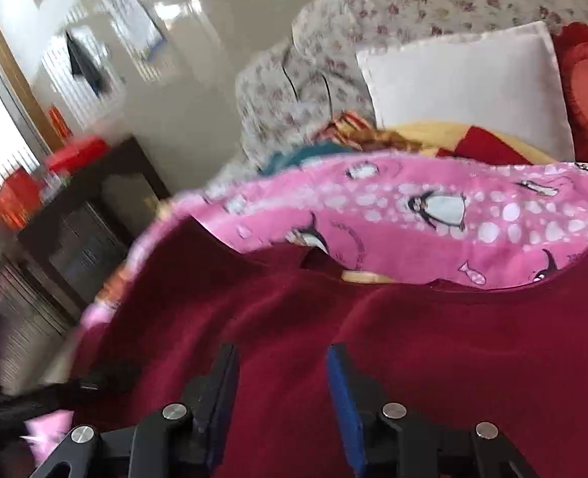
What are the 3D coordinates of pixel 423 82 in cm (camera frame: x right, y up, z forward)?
(23.3, 28.5, 47.8)

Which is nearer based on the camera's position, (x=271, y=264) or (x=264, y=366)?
(x=264, y=366)

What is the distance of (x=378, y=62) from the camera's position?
0.549 m

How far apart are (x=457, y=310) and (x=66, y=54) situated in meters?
2.168

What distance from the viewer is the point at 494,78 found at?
0.396 meters

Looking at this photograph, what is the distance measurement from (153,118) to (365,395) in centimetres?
163.1

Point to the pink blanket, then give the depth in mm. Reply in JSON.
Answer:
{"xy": [451, 216], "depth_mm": 233}

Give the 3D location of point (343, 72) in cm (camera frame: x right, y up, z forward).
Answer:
(11.7, 38.4, 63.9)

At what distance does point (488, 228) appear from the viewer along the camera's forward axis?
0.702ft

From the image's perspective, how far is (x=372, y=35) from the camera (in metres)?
0.564

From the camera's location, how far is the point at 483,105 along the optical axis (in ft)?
1.342

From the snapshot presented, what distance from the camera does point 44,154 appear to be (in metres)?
1.740

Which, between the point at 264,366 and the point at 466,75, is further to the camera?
the point at 466,75

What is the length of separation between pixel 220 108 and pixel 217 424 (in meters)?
1.310

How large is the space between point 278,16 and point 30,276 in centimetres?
205.0

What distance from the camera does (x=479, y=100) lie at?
41.3cm

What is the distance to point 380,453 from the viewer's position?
0.197ft
